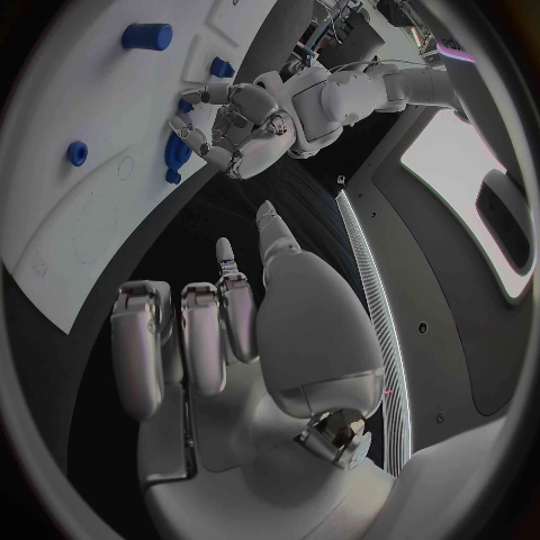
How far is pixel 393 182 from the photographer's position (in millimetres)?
1555

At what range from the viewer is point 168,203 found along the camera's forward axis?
263 millimetres

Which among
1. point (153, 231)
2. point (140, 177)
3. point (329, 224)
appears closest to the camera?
point (140, 177)

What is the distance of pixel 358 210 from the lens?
6.980 ft

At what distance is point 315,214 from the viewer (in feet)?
5.815

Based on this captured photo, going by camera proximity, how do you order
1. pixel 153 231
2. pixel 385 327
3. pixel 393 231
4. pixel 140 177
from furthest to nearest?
pixel 393 231 > pixel 385 327 > pixel 153 231 > pixel 140 177

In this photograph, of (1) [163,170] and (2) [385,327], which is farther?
(2) [385,327]

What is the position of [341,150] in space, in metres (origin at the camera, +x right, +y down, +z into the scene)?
(1.402, -1.772, 2.278)

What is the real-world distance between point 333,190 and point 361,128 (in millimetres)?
1137

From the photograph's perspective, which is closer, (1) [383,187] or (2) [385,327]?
(2) [385,327]

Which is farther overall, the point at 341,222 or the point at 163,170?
the point at 341,222

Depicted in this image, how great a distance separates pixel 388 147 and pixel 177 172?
10.239 ft

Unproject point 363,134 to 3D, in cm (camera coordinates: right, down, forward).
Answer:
(179.5, -198.0, 201.1)

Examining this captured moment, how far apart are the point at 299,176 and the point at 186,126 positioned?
243.3 centimetres

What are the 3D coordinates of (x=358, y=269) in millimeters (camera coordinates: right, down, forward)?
(1180, -4, 1725)

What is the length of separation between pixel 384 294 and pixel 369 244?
2.208 feet

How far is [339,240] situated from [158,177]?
6.525 ft

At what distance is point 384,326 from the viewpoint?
1.097 m

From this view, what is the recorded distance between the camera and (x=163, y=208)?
253 mm

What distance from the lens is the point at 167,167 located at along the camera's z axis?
0.184 m

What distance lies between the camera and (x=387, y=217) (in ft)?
5.037

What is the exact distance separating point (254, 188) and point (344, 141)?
89.46 inches

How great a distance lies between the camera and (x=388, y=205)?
5.110 feet
